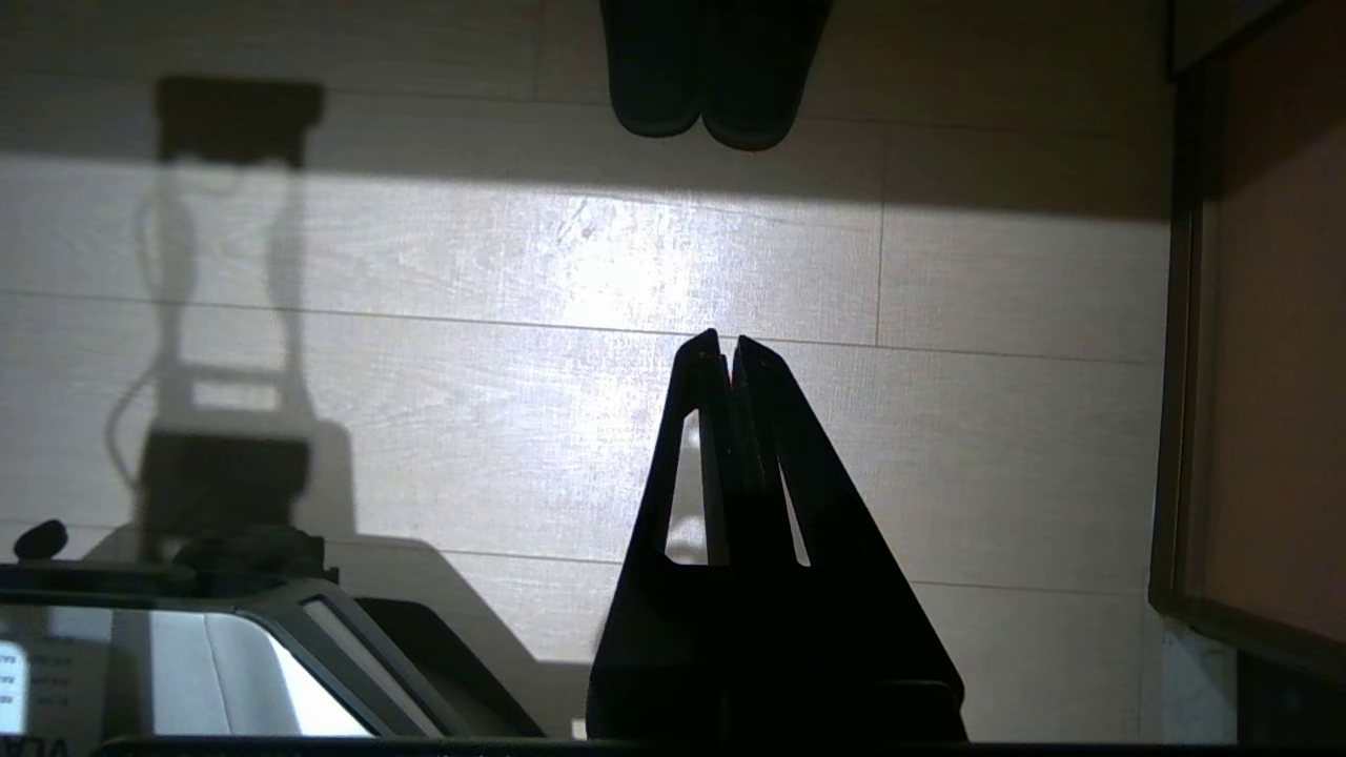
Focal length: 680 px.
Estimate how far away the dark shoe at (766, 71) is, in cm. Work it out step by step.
Actual span ~ 8.1 cm
Endpoints: (710, 64), (805, 77)
Span in pixels = sqrt((805 - 710)**2 + (77 - 64)**2) = 96 px
Depth = focal length * actual span / span in pixels = 680 * 8.1 / 96 = 57.4 cm
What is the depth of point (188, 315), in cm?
57.8
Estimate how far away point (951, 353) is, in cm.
57.7
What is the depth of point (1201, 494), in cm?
53.9
